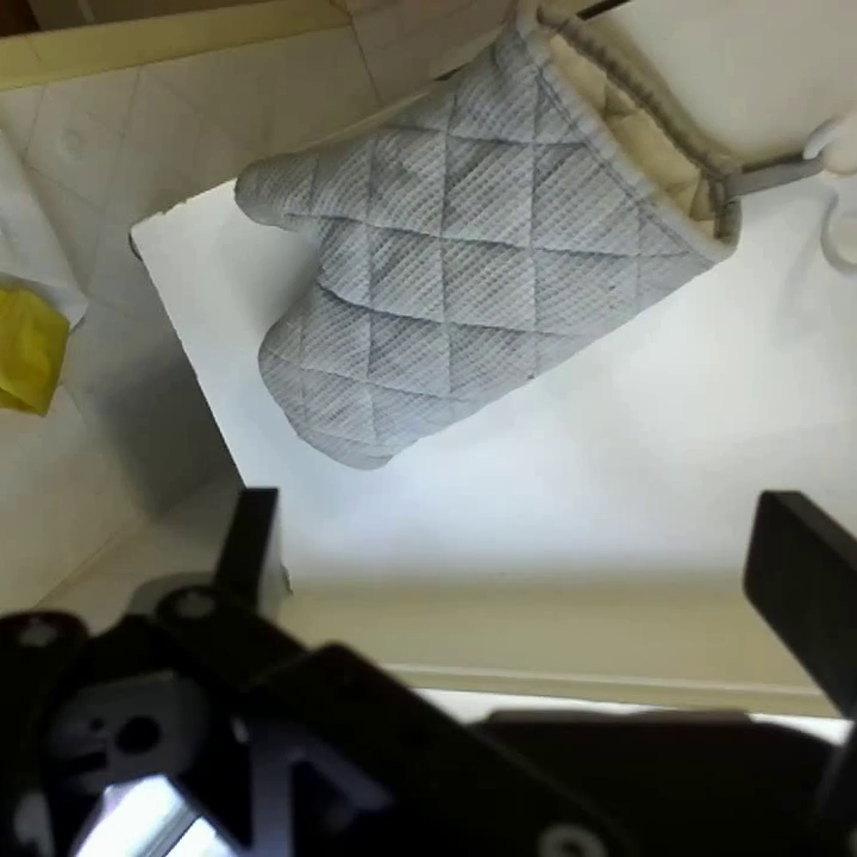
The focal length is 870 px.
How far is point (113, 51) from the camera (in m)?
1.069
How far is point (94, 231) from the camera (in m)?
1.026
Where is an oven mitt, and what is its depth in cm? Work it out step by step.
Location: (468, 256)
Endpoints: (384, 123), (533, 378)
Size in pixels = √((533 - 384)² + (378 - 123)²) = 295 px
Physical size ≈ 15.4 cm
Distance from the camera = focal length × physical size / size in pixels = 870 × 15.4 / 295 = 45.4 cm
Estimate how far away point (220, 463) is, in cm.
112.9
